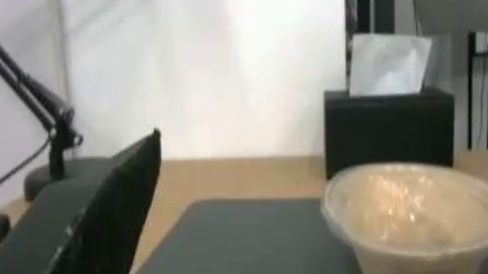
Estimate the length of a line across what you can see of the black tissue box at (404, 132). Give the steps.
Physical size ≈ 19.6 cm
Opposite edges: (325, 135), (454, 131)
Size in the image = √((454 - 325)² + (135 - 131)²) = 129 px
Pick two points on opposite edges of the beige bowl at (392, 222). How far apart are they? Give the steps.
Physical size ≈ 14.1 cm
Opposite edges: (329, 185), (477, 273)
Size in the image = √((477 - 329)² + (273 - 185)²) = 172 px
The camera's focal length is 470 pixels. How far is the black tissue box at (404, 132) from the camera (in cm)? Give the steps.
Depth = focal length × physical size / size in the image = 470 × 19.6 / 129 = 71.4 cm
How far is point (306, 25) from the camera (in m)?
0.850
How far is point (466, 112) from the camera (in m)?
2.860
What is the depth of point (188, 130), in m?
0.892
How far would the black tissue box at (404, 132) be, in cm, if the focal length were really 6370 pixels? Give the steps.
Depth = focal length × physical size / size in the image = 6370 × 19.6 / 129 = 967.8 cm
